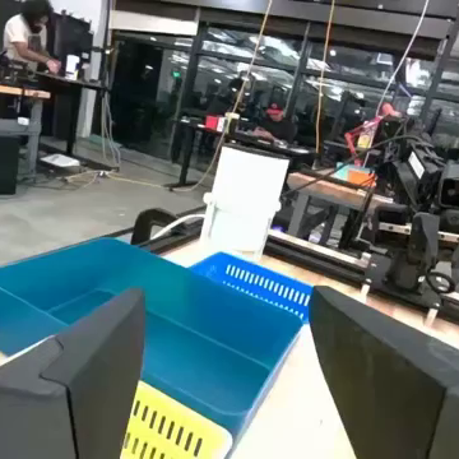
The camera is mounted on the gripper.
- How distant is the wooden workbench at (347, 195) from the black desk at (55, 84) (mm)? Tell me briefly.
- I get 2727 mm.
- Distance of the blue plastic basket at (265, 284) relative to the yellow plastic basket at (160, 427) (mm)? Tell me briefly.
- They're about 317 mm apart.
